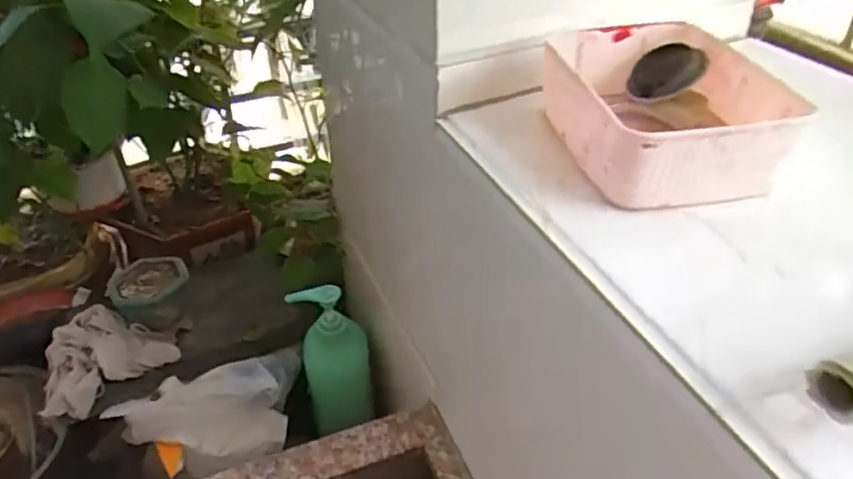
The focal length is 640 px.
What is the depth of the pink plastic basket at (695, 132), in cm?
34.9
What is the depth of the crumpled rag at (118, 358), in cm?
75.0
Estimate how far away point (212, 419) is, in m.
0.676
